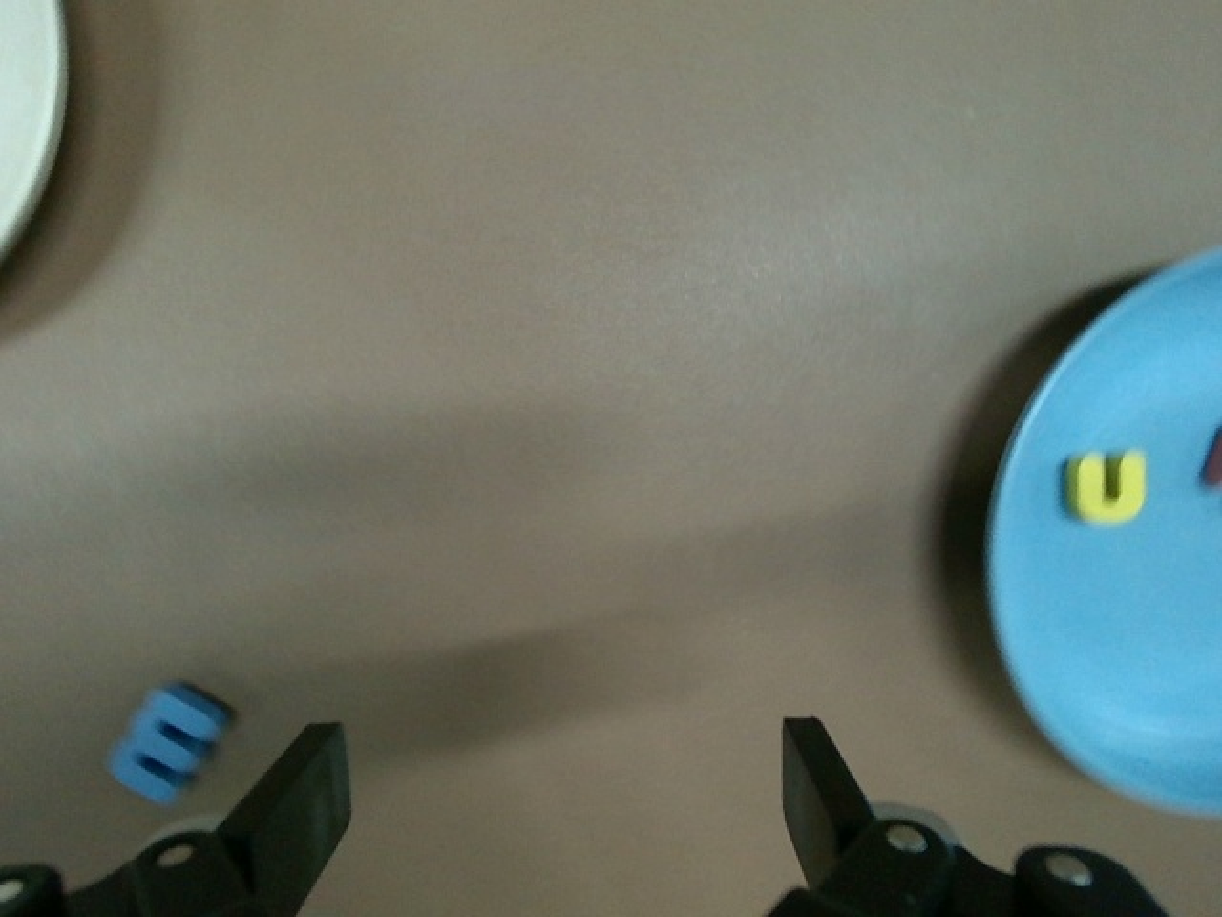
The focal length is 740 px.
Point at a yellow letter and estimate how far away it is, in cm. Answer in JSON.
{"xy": [1104, 488], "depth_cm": 26.0}
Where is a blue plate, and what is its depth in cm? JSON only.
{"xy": [1104, 572], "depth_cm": 26.5}
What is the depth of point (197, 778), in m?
0.26
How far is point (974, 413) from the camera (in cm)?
26.0
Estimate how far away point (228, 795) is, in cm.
26.2
